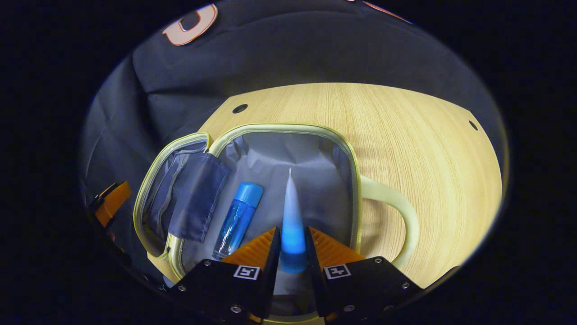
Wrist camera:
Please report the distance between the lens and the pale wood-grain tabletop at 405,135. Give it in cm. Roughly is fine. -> 22 cm
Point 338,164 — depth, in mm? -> 198 mm
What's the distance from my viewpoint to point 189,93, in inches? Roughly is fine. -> 17 in
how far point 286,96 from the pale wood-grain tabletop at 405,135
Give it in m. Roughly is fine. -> 0.34 m
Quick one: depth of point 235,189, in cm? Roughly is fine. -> 23 cm
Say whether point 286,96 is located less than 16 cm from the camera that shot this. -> no
